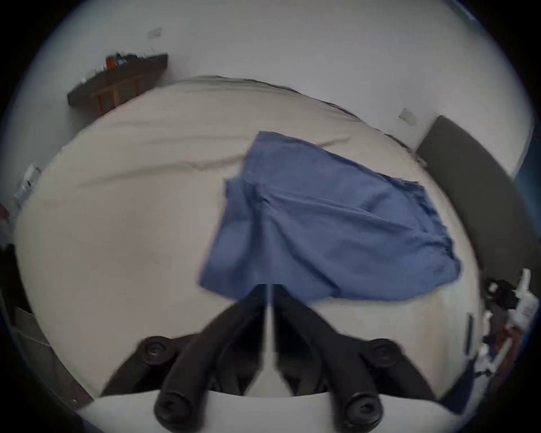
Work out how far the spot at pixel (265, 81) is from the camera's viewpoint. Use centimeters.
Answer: ~80.6 cm
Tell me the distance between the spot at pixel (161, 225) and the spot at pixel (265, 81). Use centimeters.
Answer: ~111.6 cm
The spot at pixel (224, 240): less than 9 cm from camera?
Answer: no
